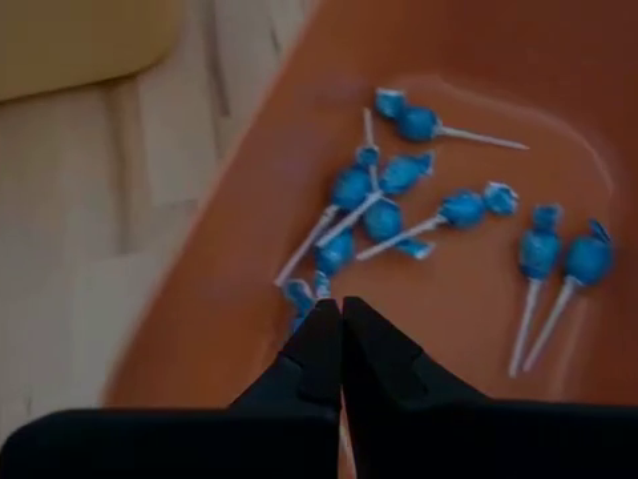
depth of point (x=75, y=192): 243 mm
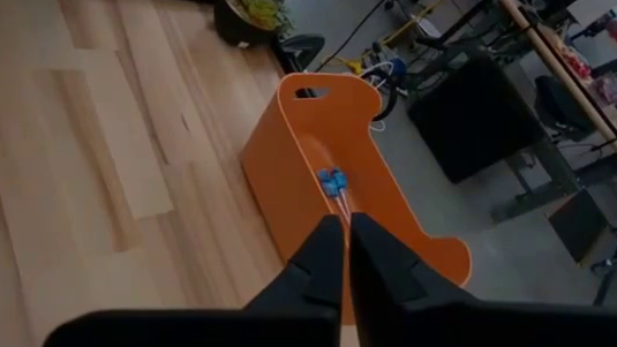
depth of point (x=207, y=118): 459 mm
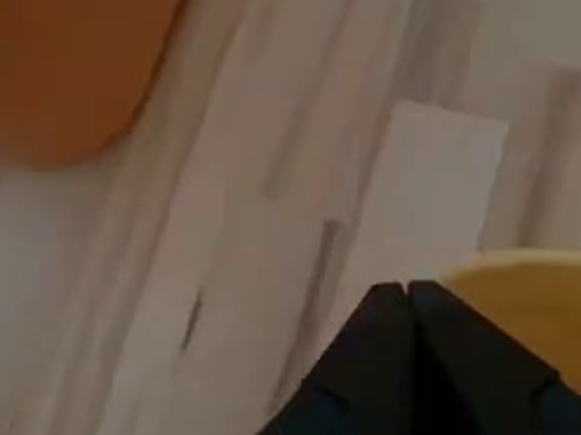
depth of point (x=342, y=186): 280 mm
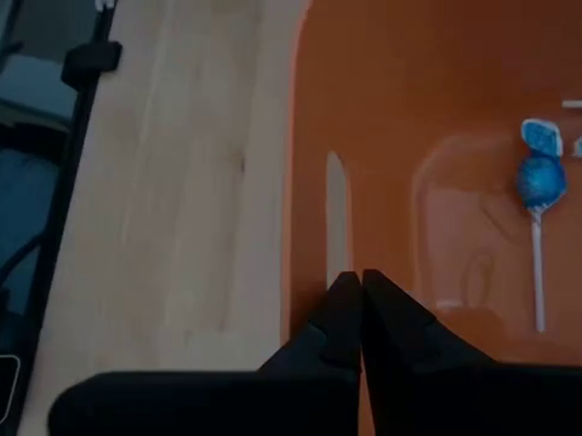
depth of point (x=9, y=320): 275 mm
